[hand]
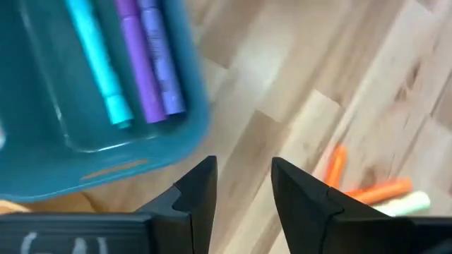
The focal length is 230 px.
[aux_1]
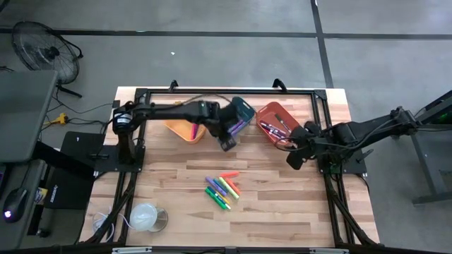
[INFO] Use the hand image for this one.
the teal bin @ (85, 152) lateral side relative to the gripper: left
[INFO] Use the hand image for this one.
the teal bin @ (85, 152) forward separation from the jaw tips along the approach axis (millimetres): 82
